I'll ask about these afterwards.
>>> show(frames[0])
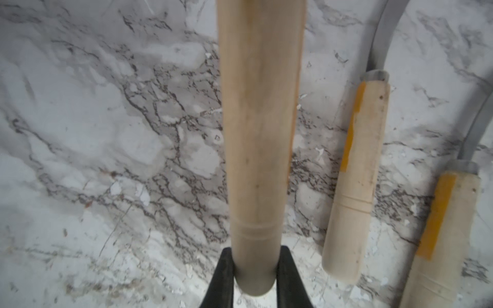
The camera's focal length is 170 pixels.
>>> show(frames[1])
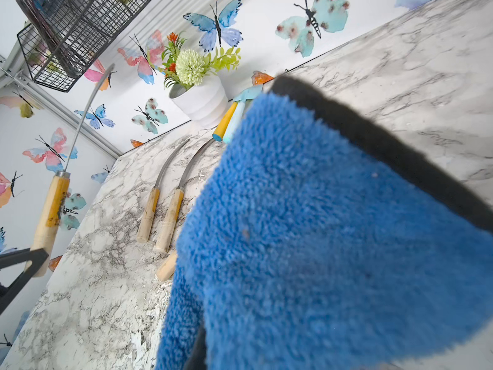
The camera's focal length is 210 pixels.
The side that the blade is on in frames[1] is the left.
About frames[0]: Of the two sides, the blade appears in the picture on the right.
